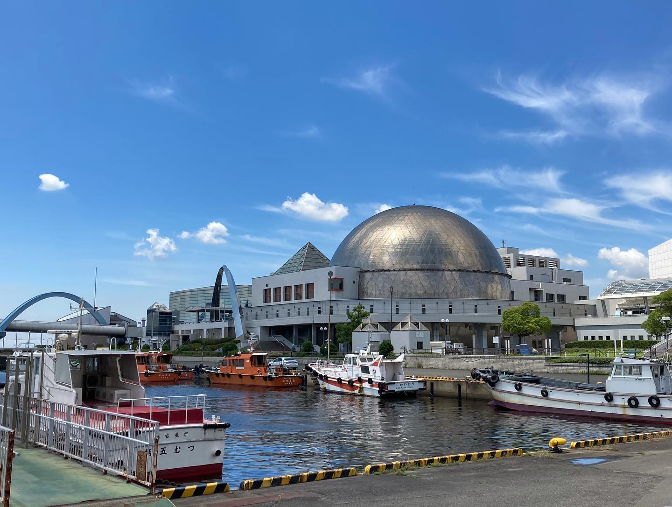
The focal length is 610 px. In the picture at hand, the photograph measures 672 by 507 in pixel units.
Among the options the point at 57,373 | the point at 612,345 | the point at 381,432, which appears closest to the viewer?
the point at 57,373

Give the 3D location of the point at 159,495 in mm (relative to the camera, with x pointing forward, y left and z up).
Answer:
(11734, 3422, -4687)

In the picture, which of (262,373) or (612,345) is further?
(612,345)

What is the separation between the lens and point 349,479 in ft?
50.3

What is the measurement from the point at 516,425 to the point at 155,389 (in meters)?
39.5

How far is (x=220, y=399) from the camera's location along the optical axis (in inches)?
1875

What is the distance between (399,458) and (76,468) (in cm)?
1239

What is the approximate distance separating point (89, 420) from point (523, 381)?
103ft

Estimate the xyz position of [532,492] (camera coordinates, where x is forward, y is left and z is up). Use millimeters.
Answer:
(13336, -4330, -5255)

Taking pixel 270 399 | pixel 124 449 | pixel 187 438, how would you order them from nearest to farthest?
pixel 124 449 < pixel 187 438 < pixel 270 399

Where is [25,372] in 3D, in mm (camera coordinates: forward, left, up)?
(16516, 8455, -3251)

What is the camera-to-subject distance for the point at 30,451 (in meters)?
15.4

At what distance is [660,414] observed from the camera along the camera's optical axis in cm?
3192

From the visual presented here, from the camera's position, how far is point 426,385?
1935 inches

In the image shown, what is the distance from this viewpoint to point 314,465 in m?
21.4

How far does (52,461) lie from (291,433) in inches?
653

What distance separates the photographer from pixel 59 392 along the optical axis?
20.5 m

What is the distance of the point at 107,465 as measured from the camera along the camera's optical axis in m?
13.2

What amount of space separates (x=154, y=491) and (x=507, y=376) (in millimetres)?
36936

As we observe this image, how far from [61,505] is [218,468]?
8123 millimetres

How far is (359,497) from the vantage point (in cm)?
1297

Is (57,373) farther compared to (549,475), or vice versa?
(57,373)

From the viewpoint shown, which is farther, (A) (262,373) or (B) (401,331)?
(B) (401,331)
